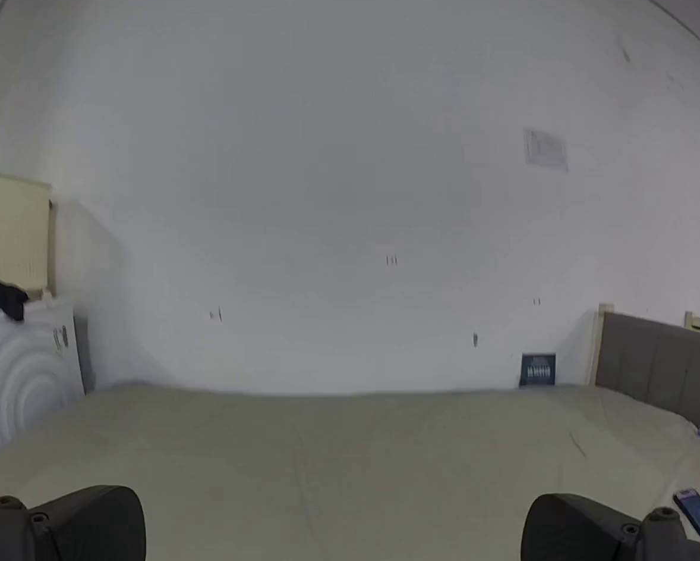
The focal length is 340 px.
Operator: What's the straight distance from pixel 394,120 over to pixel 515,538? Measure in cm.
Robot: 130.4
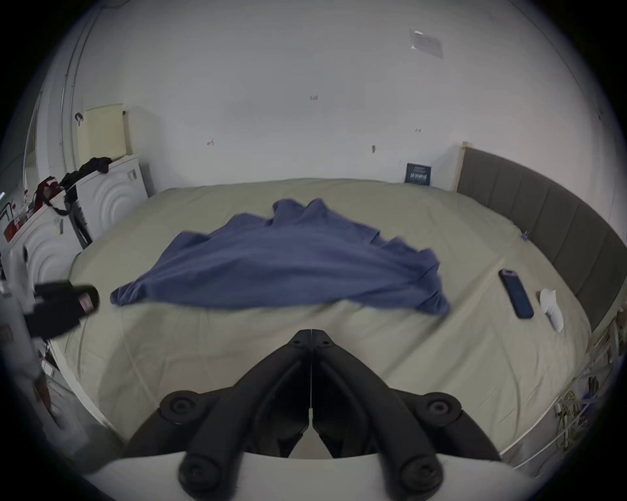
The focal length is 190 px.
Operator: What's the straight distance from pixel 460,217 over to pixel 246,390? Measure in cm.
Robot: 79.9
